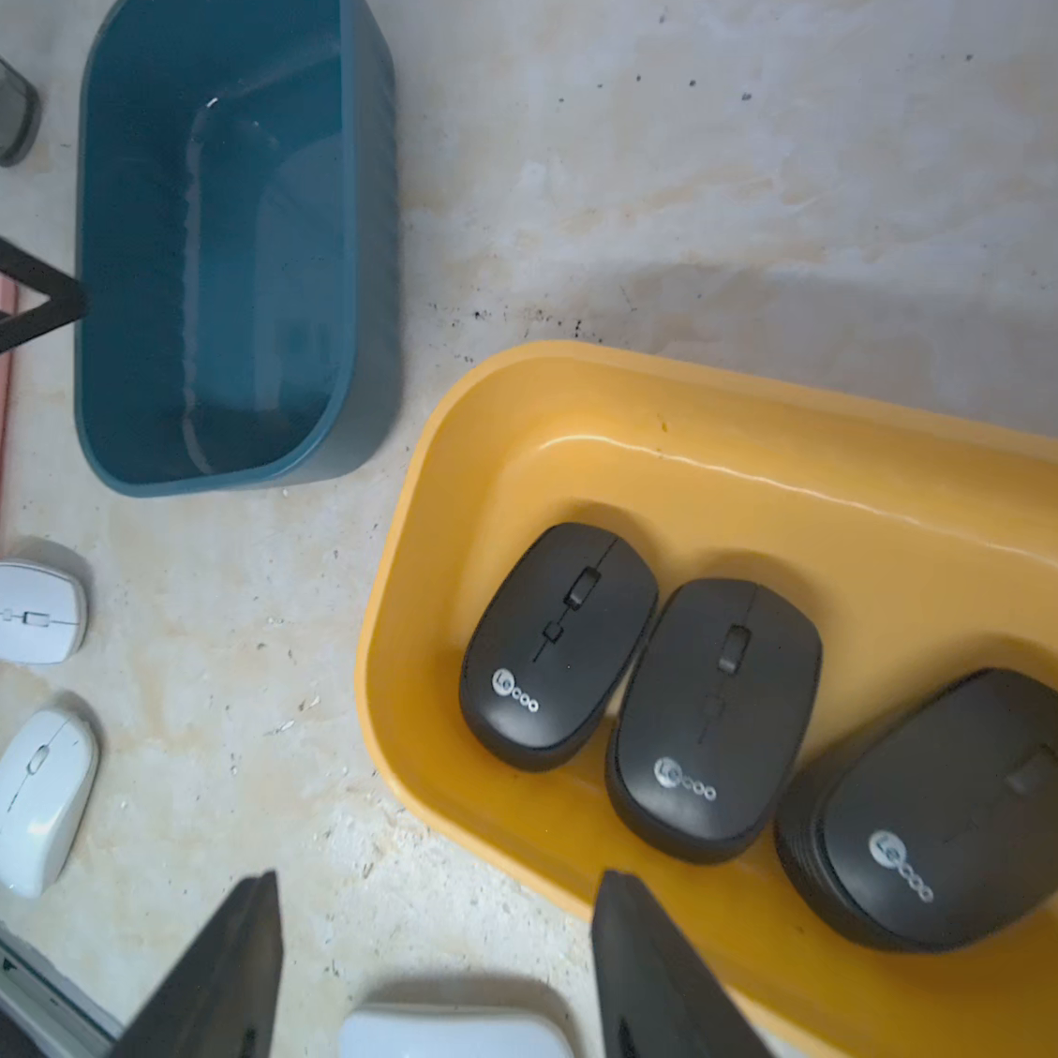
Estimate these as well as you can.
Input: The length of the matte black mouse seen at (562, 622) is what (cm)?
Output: 9.0 cm
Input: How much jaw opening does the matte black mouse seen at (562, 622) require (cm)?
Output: 5.5 cm
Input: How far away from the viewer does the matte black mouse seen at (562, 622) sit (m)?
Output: 0.239 m
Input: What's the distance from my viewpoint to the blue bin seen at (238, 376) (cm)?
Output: 34.4 cm
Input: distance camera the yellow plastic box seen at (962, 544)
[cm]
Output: 21.1 cm
